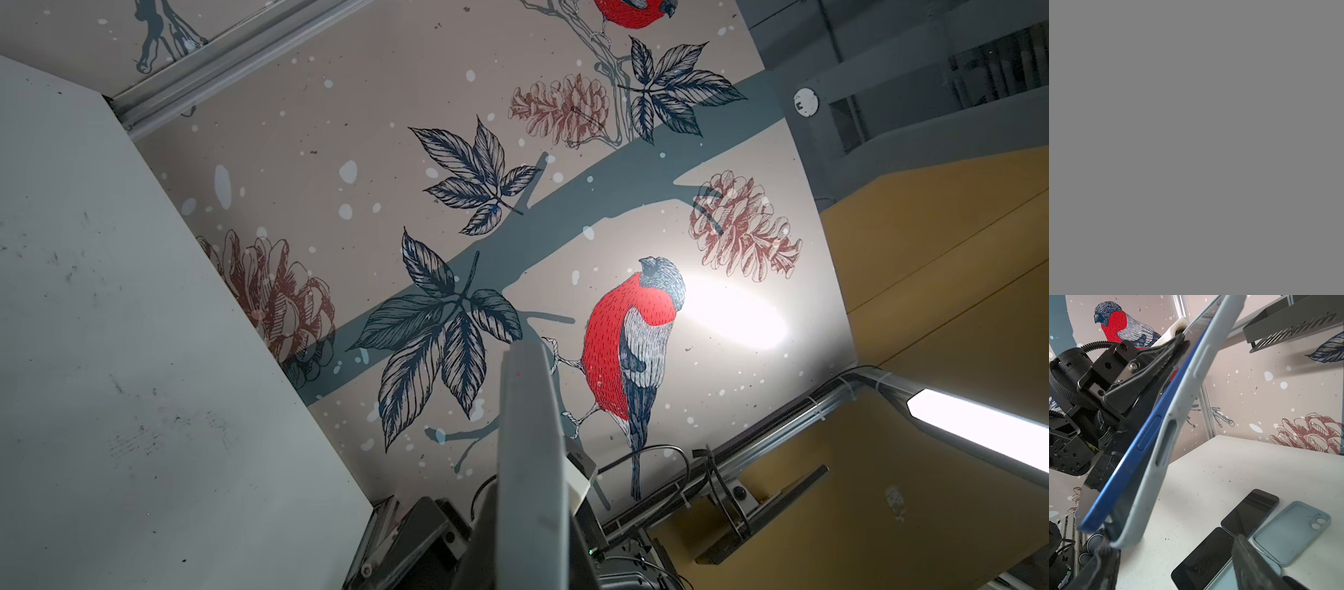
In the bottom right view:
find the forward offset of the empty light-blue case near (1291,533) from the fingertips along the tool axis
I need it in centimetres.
Approximately 17.0 centimetres.
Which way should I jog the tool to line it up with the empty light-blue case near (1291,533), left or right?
Pretty sure it's right.
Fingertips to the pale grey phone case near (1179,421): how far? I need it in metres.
The pale grey phone case near (1179,421) is 0.062 metres away.
